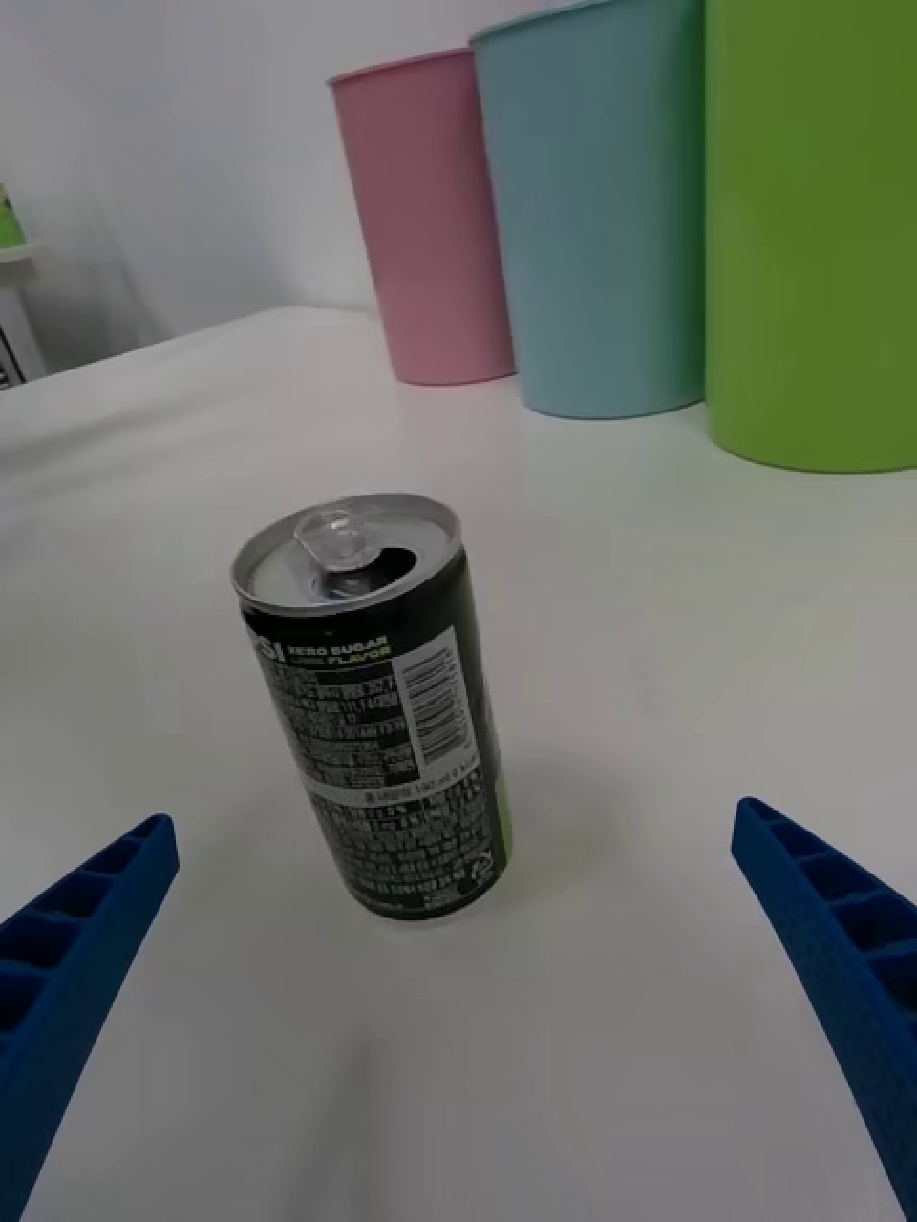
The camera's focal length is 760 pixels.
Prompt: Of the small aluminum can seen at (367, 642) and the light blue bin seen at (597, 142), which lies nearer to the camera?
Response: the small aluminum can

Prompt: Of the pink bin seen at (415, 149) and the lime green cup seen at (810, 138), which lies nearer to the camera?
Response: the lime green cup

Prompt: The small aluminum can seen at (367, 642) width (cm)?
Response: about 4.7 cm

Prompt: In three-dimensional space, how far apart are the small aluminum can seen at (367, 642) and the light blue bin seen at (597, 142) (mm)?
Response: about 382 mm

